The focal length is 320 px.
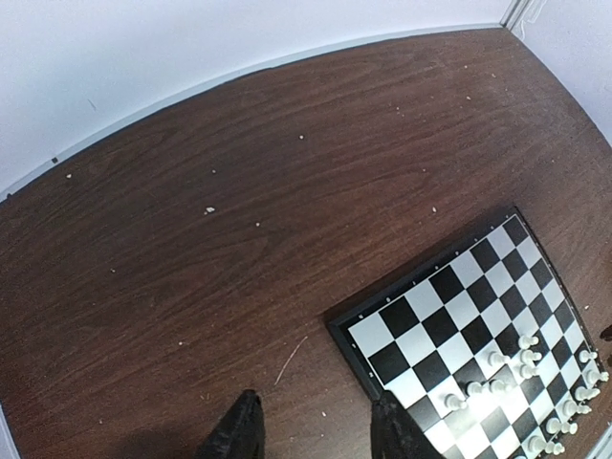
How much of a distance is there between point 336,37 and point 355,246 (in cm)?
34.5

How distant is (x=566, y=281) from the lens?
342 mm

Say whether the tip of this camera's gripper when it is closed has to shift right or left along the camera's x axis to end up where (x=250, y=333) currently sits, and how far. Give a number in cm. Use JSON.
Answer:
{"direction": "left", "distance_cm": 6.2}

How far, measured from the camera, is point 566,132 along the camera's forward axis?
1.460 feet

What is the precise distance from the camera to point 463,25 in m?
0.519

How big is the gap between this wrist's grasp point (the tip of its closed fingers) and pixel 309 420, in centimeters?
21.2

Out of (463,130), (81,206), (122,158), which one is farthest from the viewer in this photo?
(463,130)

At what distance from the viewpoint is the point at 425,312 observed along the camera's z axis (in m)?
0.298

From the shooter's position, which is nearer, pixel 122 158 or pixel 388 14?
pixel 122 158

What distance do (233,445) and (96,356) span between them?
30.1 centimetres

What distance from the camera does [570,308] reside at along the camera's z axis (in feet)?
1.025

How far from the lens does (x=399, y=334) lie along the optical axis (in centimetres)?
28.9

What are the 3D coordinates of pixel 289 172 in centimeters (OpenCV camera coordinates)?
(-2.8, -7.4, 35.5)

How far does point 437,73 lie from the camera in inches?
17.51

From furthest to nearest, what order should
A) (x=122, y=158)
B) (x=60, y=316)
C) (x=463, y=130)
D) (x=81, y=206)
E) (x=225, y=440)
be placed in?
(x=463, y=130), (x=122, y=158), (x=81, y=206), (x=60, y=316), (x=225, y=440)

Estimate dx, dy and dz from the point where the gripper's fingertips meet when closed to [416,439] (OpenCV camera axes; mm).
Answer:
(22, -7, -31)

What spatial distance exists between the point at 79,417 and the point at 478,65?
77.1 centimetres

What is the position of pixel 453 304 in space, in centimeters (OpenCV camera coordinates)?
(14.1, 6.6, 30.2)

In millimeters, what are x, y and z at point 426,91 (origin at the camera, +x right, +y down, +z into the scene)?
(167, -219, 426)

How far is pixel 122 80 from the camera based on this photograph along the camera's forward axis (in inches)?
12.79

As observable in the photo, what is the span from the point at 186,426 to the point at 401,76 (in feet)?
1.710

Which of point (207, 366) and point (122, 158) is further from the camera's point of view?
point (122, 158)

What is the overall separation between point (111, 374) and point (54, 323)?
95 millimetres

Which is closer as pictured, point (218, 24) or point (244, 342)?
point (244, 342)

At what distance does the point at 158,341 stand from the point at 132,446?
116mm

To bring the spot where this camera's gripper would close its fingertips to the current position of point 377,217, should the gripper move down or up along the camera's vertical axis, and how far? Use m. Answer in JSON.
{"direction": "up", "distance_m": 0.076}

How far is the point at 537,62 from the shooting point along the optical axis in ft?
1.694
